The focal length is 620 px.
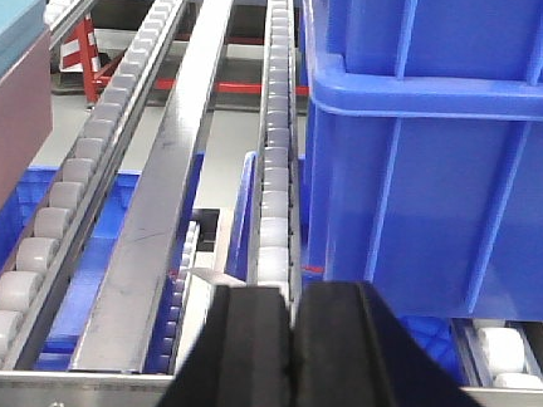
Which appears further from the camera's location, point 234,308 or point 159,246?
point 159,246

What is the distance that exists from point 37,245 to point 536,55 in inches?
13.18

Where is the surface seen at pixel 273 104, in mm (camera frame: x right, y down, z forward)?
(2, -109, 677)

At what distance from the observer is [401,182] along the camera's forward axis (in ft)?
1.132

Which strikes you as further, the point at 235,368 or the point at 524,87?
the point at 524,87

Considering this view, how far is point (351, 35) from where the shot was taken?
12.11 inches

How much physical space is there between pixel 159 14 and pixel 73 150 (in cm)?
40.1

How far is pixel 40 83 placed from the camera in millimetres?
543

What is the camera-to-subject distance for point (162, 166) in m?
0.517

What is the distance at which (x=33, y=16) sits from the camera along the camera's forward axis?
0.487m

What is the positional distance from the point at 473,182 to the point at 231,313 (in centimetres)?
27.4

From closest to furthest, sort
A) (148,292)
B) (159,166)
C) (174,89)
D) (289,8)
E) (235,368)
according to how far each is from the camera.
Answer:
(235,368)
(148,292)
(159,166)
(174,89)
(289,8)

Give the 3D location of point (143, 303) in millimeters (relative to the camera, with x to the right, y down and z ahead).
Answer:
(-76, 59, 377)

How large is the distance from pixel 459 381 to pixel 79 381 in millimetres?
258

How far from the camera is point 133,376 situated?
32.9cm

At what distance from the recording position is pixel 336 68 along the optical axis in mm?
324

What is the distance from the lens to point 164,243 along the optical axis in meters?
0.426

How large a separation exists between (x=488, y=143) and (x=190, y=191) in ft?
0.815

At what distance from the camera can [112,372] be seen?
335 mm

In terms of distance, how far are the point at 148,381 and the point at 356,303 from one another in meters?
0.245

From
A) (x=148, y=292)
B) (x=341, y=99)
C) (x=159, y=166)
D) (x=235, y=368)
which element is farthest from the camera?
(x=159, y=166)

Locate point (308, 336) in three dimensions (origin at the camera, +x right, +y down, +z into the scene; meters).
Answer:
(0.006, 0.020, 0.095)

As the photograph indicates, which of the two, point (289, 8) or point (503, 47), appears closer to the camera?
point (503, 47)
